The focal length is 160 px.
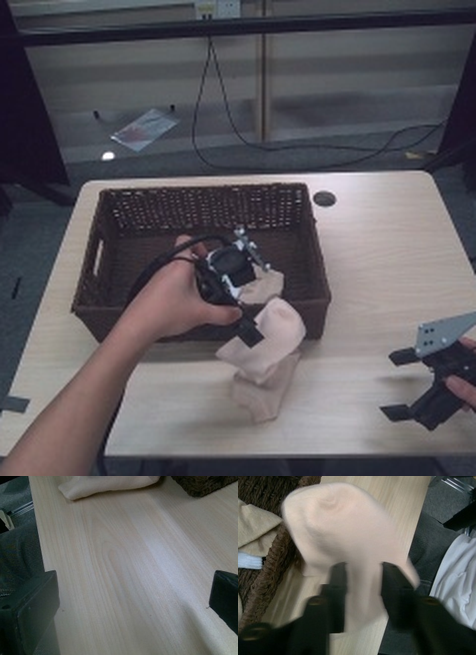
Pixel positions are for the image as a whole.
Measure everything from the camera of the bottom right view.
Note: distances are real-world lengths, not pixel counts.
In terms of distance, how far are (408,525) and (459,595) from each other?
0.167m

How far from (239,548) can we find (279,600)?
0.271 feet

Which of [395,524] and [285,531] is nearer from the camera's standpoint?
[285,531]

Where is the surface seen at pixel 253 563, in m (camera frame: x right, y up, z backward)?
(-0.128, 0.002, -0.192)

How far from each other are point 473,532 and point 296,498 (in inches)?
54.90

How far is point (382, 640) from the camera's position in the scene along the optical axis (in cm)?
33.7

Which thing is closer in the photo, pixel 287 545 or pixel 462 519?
pixel 287 545

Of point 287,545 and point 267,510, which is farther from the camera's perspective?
point 267,510

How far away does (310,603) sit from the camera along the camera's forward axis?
0.226 feet

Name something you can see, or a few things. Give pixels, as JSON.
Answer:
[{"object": "sock", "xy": [346, 538]}]

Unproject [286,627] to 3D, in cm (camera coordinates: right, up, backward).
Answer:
(-2.8, -2.5, -6.3)

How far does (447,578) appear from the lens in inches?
13.67

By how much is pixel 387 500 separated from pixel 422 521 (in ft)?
0.450

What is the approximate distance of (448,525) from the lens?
0.536m

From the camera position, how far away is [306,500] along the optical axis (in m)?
0.099

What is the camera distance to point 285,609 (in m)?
0.215

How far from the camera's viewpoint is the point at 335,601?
0.251 ft

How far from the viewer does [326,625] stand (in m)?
0.057
